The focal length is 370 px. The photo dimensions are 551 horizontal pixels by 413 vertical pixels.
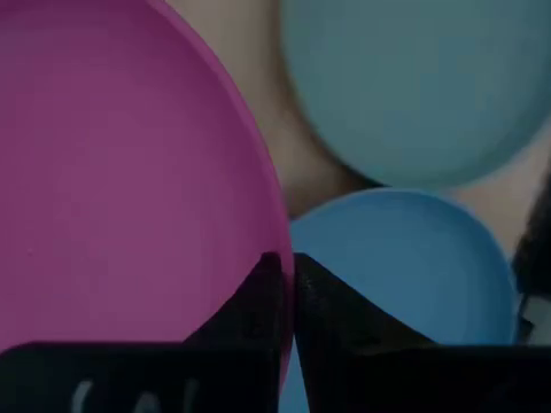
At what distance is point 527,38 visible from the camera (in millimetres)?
250

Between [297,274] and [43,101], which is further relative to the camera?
[43,101]

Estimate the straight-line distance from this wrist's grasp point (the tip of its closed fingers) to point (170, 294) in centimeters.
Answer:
5.2

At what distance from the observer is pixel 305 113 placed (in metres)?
0.215

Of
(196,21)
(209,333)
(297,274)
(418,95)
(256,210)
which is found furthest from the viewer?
(418,95)

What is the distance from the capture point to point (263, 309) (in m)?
0.071

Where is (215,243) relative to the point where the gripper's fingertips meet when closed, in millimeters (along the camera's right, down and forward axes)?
(-26, -7, 19)

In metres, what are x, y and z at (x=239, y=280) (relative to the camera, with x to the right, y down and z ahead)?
(-0.012, 0.025, 0.125)

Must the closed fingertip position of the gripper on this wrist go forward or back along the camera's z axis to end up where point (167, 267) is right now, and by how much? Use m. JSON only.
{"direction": "forward", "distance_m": 0.025}

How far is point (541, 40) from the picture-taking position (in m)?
0.252

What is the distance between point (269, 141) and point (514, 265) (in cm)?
21.0

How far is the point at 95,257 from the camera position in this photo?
0.140m

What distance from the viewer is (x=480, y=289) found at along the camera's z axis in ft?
0.799

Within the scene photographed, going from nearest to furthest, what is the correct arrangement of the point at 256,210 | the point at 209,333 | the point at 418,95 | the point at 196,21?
the point at 209,333
the point at 256,210
the point at 196,21
the point at 418,95

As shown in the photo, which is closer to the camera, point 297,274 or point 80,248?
point 297,274

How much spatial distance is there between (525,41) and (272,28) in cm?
17.1

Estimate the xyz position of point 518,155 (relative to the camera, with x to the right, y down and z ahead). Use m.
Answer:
(0.156, -0.033, 0.246)

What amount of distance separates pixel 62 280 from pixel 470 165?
244 mm

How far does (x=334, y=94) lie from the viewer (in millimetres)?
221

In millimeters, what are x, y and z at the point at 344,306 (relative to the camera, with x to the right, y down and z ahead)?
(13, 20, 73)

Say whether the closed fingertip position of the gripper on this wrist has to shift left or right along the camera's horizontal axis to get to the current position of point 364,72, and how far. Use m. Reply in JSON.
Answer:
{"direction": "right", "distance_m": 0.048}

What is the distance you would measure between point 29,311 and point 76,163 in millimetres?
68

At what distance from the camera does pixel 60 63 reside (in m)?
0.127

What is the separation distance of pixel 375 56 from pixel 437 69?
1.73 inches

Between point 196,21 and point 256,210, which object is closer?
point 256,210

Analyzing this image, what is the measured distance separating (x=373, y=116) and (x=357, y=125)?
1.2 centimetres

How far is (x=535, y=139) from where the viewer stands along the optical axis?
249 mm
